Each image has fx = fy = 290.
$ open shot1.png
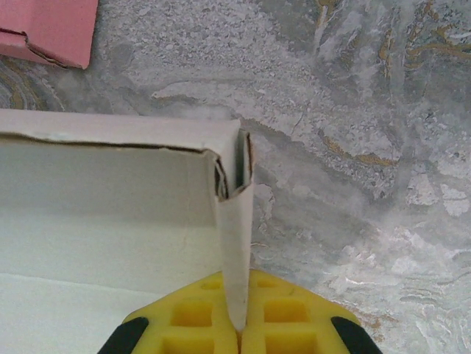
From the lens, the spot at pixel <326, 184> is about 137 mm away.
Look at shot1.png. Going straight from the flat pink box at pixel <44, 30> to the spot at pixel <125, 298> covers 125 mm.
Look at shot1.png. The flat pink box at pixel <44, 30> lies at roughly 113 mm from the camera.
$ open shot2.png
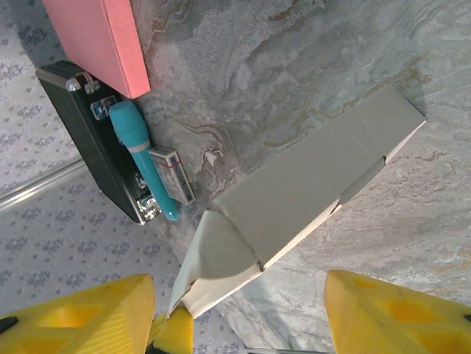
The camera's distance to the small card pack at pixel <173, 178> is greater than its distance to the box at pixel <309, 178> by 319 mm.
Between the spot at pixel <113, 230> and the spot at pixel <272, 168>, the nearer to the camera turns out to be the spot at pixel <272, 168>.
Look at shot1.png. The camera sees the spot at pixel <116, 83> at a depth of 138 mm.
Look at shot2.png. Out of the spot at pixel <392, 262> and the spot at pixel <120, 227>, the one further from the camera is the spot at pixel <120, 227>.
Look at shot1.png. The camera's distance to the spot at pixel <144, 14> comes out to 135 mm.
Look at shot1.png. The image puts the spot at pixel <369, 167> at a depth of 135 mm.
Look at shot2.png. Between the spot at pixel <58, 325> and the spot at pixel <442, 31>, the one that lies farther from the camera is the spot at pixel <442, 31>.
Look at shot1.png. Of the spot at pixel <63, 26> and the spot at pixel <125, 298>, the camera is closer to the spot at pixel <63, 26>.
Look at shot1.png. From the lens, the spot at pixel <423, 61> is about 132 mm away.
